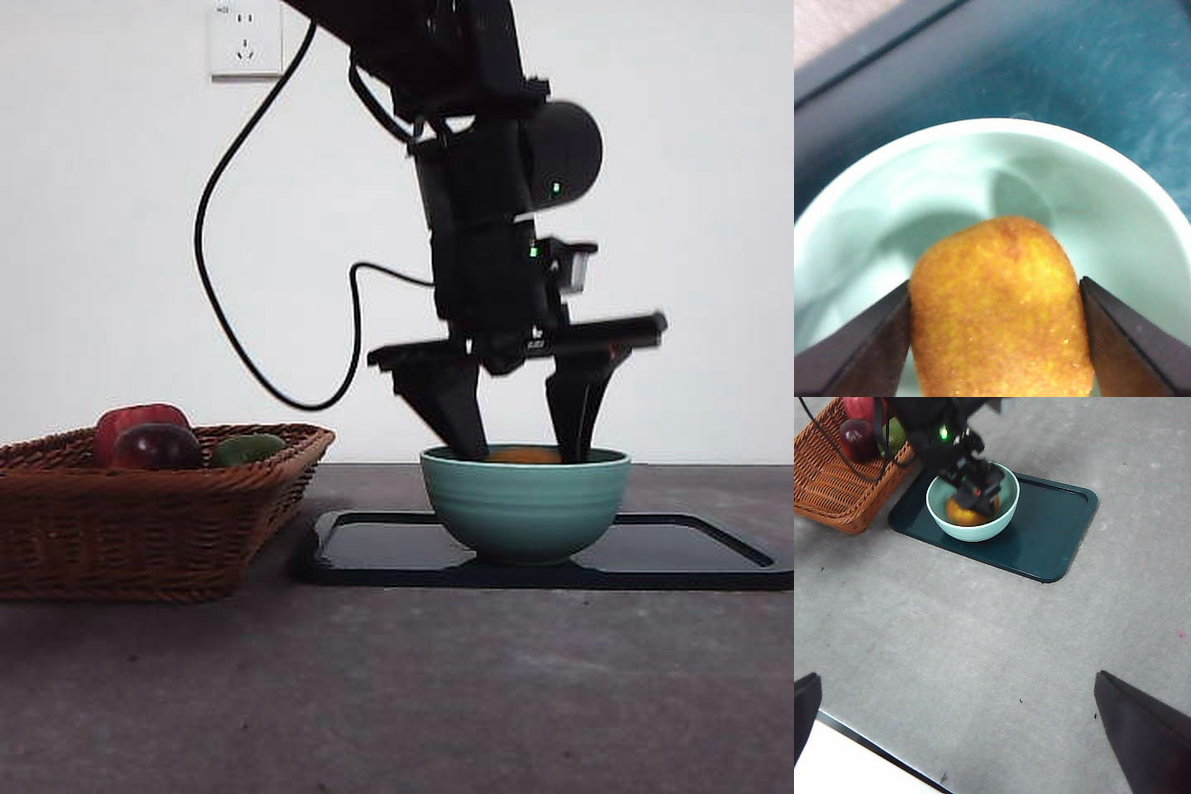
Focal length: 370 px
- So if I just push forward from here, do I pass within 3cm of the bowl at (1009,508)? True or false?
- false
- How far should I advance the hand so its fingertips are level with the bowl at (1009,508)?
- 37.7cm
